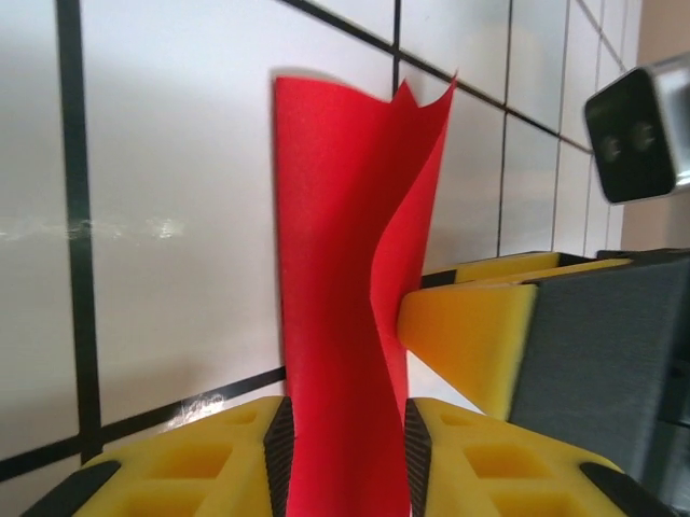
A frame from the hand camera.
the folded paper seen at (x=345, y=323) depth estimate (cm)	13.4
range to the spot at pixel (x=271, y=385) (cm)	11.6
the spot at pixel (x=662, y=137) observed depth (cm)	12.9
